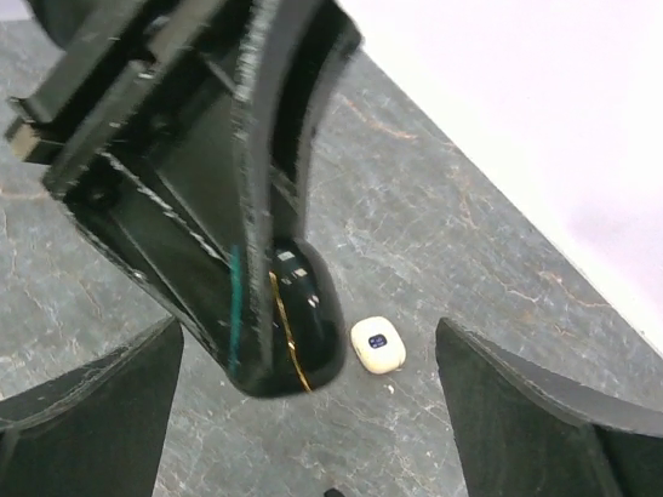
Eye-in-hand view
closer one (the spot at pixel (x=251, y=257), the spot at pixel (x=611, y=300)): spot at pixel (x=251, y=257)
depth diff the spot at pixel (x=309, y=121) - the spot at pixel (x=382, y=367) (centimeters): -26.2
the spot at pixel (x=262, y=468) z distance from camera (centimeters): 36.0
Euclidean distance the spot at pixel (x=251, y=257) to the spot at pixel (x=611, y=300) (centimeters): 62.6
